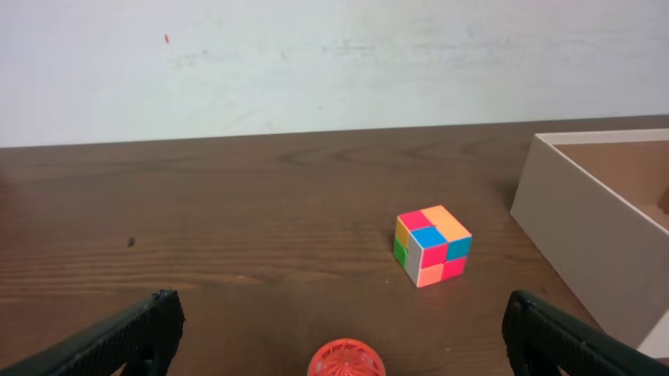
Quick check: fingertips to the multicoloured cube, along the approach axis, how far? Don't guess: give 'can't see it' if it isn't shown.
16.5 cm
